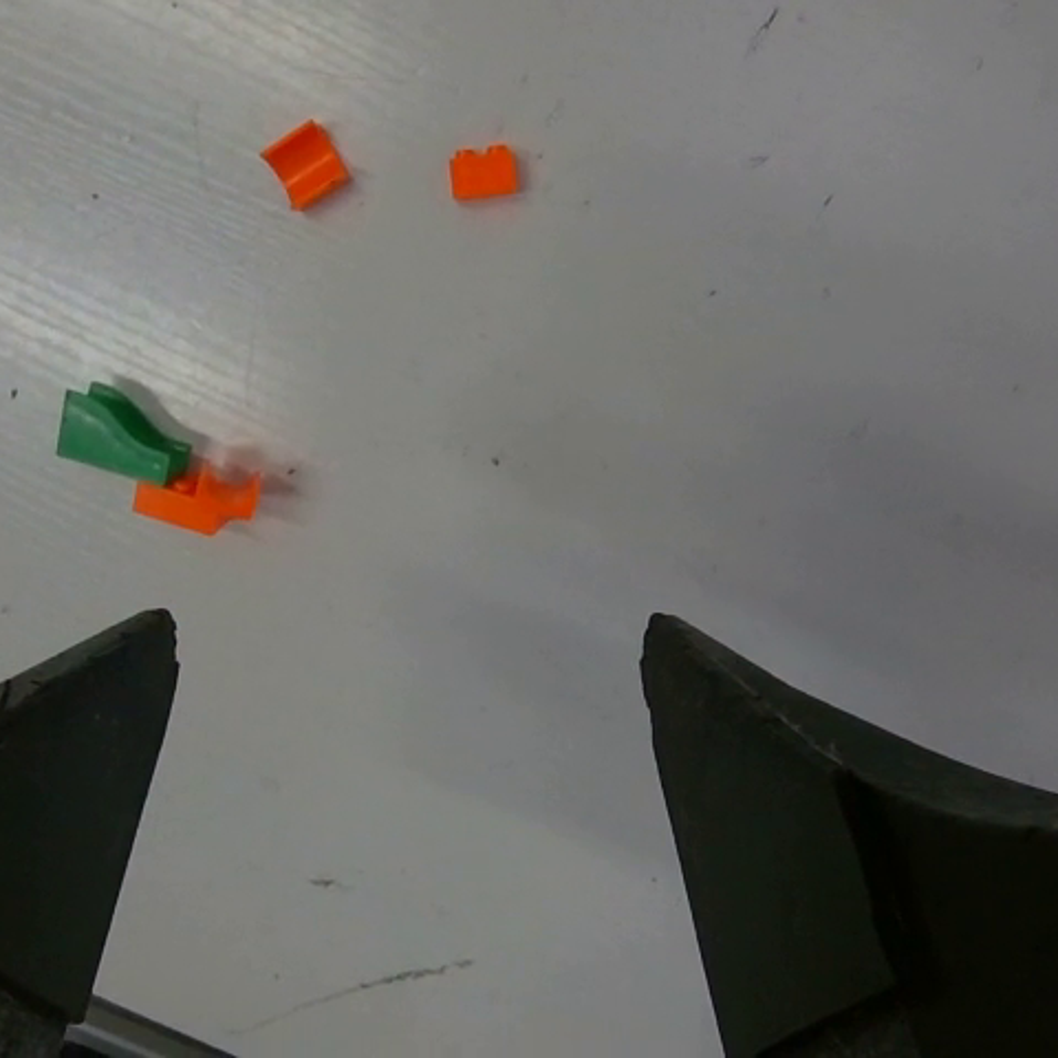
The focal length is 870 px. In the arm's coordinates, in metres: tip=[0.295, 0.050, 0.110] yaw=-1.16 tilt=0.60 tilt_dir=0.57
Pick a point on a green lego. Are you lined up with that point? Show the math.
Green lego: at (106, 435)
Going straight down, the gripper lands at: (459, 490)
Gap right in the image ≈ -0.094 m
Gap up in the image ≈ 0.017 m
Image right, in the arm's axes = (cos(yaw), sin(yaw)) = (cos(-1.16), sin(-1.16)) = (0.399, -0.917)
Image up, in the arm's axes = (-sin(yaw), cos(yaw)) = (0.917, 0.399)
Move = gap right × image right + gap up × image up = -0.094 × (0.399, -0.917) + 0.017 × (0.917, 0.399) = (-0.022, 0.093) m
New position = tip + move = (0.295, 0.050) + (-0.022, 0.093) = (0.273, 0.143) m
Length of the move = √((-0.022)² + 0.093²) = 0.096 m
Lined up (within 0.02 m)? 0.096 ≥ 0.02, so no
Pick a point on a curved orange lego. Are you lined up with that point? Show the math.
Curved orange lego: at (195, 501)
Going straight down, the gripper lands at: (459, 490)
Gap right in the image ≈ -0.070 m
Gap up in the image ≈ -0.001 m
Image right, in the arm's axes = (cos(yaw), sin(yaw)) = (cos(-1.16), sin(-1.16)) = (0.399, -0.917)
Image up, in the arm's axes = (-sin(yaw), cos(yaw)) = (0.917, 0.399)
Move = gap right × image right + gap up × image up = -0.070 × (0.399, -0.917) + (-0.001) × (0.917, 0.399) = (-0.029, 0.064) m
New position = tip + move = (0.295, 0.050) + (-0.029, 0.064) = (0.266, 0.114) m
Length of the move = √((-0.029)² + 0.064²) = 0.070 m
Lined up (within 0.02 m)? 0.070 ≥ 0.02, so no
